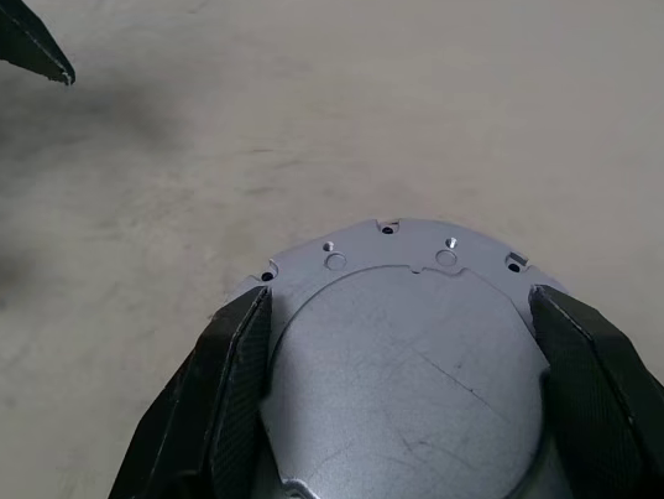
distance from camera to the lid at (402,369)?
Answer: 0.092 metres
Given the surface at (217,299) and the surface at (327,346), return the one farther from the camera.
Answer: The surface at (217,299)
Give me the range from the camera to the surface at (229,169).
Answer: 0.163 metres
Between the surface at (155,472) and the surface at (474,268), which is at greater depth?
Answer: The surface at (474,268)
How far does the camera sit from the surface at (245,203)?
Answer: 0.153 metres
What distance separates the surface at (474,268) from the lid at (402,369)?
Answer: 0.031 metres
Please tell me the depth of the surface at (177,478) as seen from the camera.
Answer: 0.062 metres
